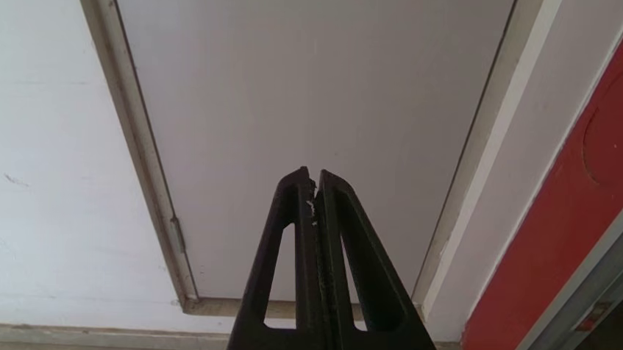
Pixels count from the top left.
**Question:** Estimate how far from the lens the spot at pixel <208, 287> is. [centimetres]
**Answer:** 105.8 centimetres

**Question:** Estimate how far from the lens the spot at pixel <77, 288> is. [centimetres]
**Answer:** 100.7 centimetres

**Question:** Estimate how far from the lens the spot at pixel <418, 128> is. [centimetres]
**Answer:** 74.7 centimetres

**Question:** Estimate how far from the lens the spot at pixel <15, 90> is. [centimetres]
**Answer:** 65.4 centimetres

**Question:** Estimate how far from the lens the spot at pixel <146, 110> is. [centimetres]
**Answer:** 72.1 centimetres

**Question:** Estimate how far from the lens the spot at pixel <276, 85> is. [centimetres]
**Answer:** 69.0 centimetres

**Question:** So is the spot at pixel <177, 314> further from the camera than 200 centimetres, would you say? True or false?
**Answer:** false

